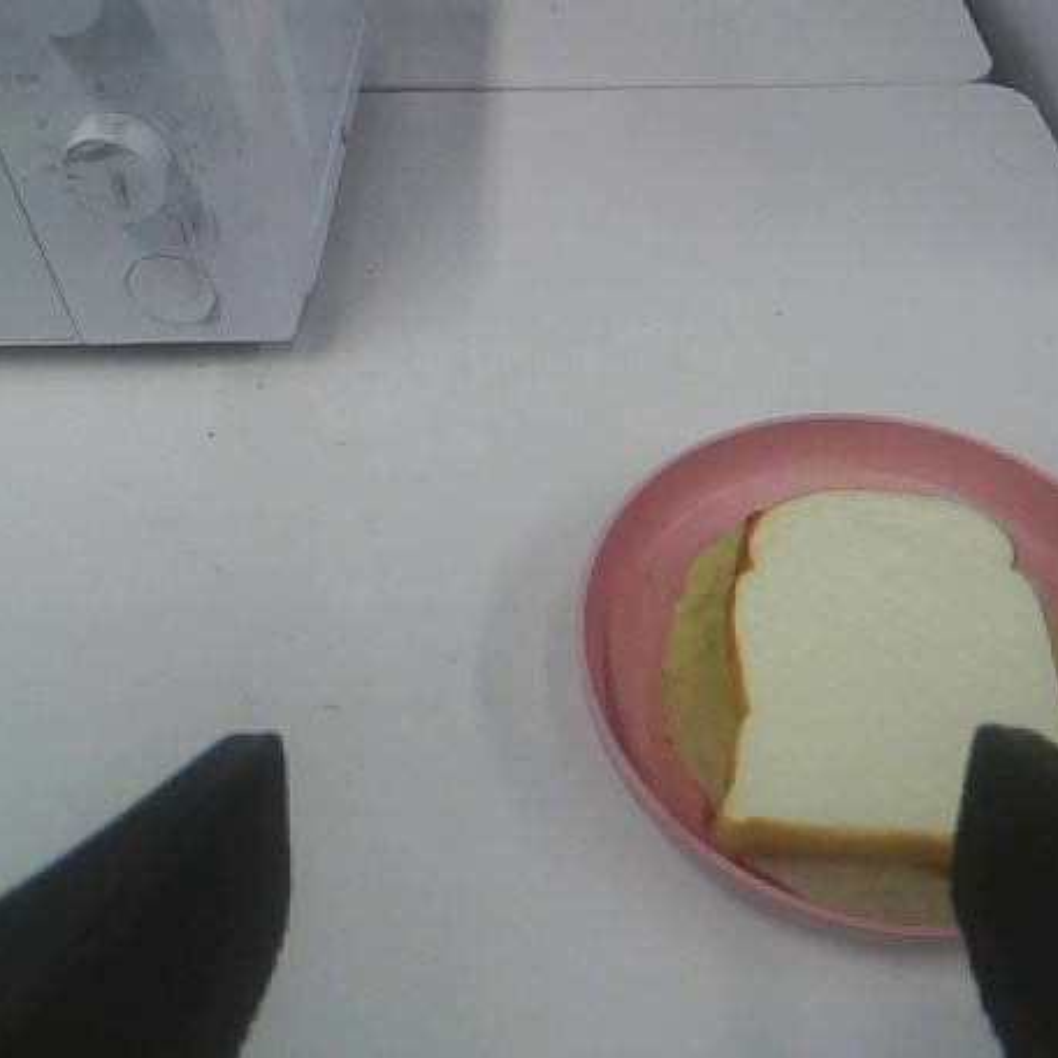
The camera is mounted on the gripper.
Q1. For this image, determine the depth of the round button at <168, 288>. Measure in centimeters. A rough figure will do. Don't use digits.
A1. Forty-nine centimetres

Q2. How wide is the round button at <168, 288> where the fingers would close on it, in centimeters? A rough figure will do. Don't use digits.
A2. Four centimetres

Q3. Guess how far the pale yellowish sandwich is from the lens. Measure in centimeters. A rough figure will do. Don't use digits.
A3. Thirty-seven centimetres

